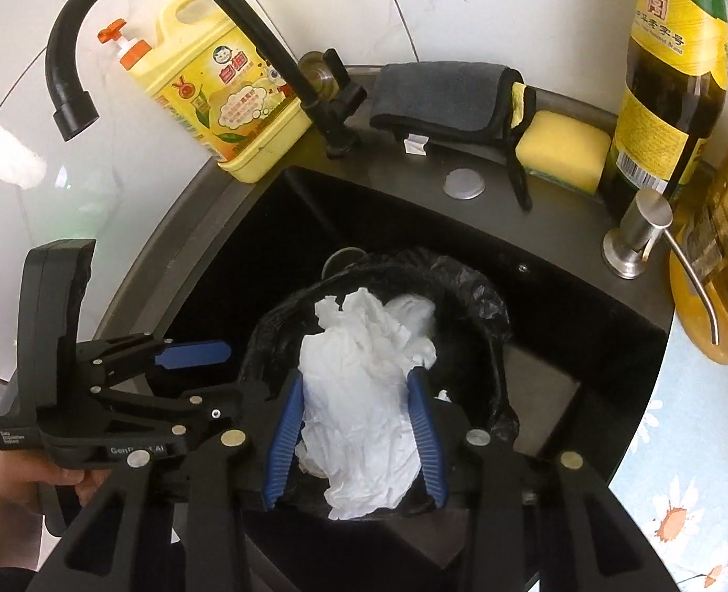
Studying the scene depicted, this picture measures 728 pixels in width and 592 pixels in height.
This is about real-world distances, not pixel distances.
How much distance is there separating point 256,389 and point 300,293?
0.530ft

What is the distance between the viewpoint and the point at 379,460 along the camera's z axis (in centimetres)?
12.9

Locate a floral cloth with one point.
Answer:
(687, 476)

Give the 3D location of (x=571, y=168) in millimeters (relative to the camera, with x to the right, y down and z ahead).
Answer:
(157, -95, 192)

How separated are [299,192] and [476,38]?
0.860 ft

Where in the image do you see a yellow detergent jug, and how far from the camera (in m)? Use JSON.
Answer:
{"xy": [221, 103], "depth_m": 0.257}

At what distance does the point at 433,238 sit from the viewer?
27.9 centimetres

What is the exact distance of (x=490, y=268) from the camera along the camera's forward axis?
254 mm

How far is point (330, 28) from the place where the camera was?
0.875 feet

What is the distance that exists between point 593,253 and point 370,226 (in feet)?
0.751

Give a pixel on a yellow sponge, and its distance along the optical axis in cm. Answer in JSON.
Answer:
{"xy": [561, 150], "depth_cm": 19.4}

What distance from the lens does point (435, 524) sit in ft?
0.969

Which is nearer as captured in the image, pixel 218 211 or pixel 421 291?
pixel 421 291

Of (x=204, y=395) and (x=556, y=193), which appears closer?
(x=204, y=395)

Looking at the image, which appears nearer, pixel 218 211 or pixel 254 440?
pixel 254 440

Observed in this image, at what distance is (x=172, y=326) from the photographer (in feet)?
1.028

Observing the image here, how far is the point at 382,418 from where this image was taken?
12.7 cm

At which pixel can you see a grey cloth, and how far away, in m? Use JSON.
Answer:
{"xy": [441, 98], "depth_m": 0.230}

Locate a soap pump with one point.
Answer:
(640,234)

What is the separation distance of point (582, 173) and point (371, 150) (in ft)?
0.651

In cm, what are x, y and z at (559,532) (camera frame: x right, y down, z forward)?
(4.5, 5.3, 4.8)

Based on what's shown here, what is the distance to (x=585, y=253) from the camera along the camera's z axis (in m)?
0.187

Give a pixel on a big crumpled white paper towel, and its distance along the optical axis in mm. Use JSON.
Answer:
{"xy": [362, 397], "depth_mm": 127}
